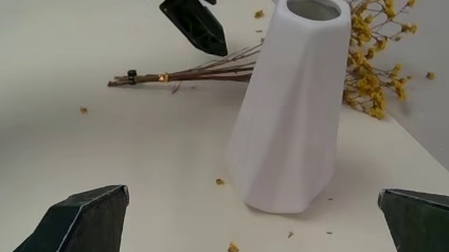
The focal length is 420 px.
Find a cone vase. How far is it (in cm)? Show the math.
Pixel: (290, 106)
Opposite edges: (244, 96), (340, 107)
Apparent size = sqrt((340 - 244)**2 + (107 - 96)**2) = 97 px
True size ~ 6.0 cm
Depth = focal length * true size / apparent size = 420 * 6.0 / 97 = 26.0 cm
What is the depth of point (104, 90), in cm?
38.8
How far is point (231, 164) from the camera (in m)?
0.311
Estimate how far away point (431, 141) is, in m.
0.377
